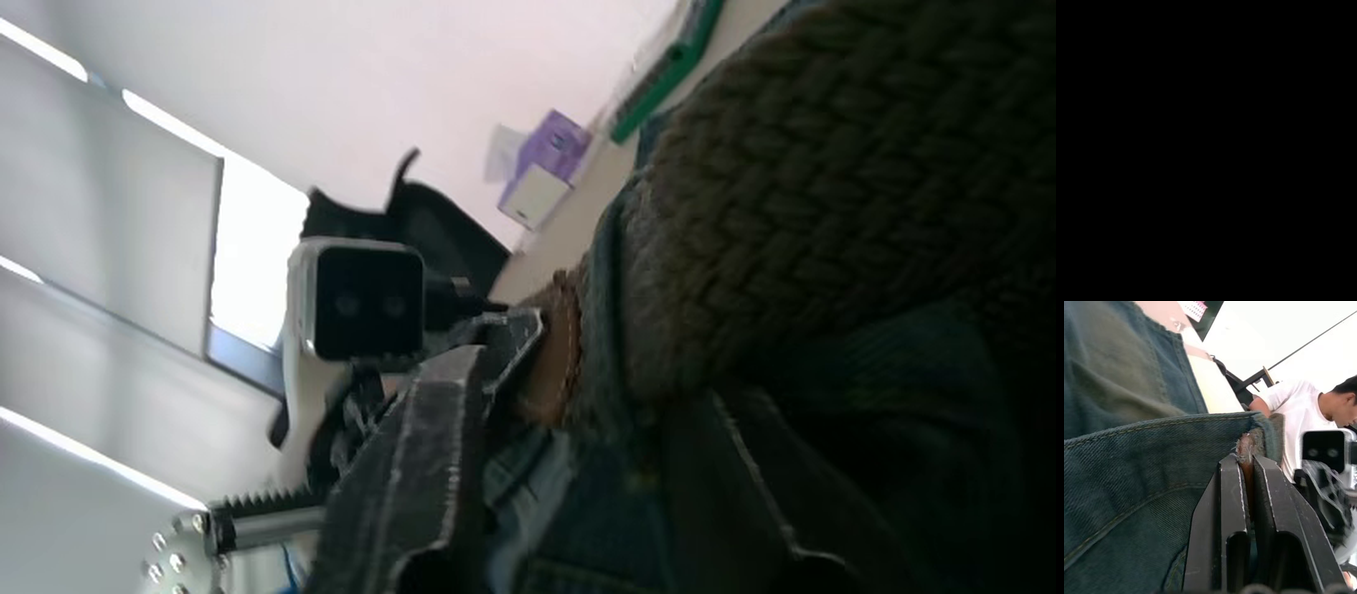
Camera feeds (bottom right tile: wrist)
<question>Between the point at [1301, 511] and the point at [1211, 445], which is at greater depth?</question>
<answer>the point at [1211, 445]</answer>
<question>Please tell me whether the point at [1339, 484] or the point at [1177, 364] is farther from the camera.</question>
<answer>the point at [1177, 364]</answer>
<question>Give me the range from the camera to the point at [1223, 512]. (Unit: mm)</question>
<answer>approx. 63 mm</answer>
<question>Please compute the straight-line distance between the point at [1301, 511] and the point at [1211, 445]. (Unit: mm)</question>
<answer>approx. 75 mm</answer>
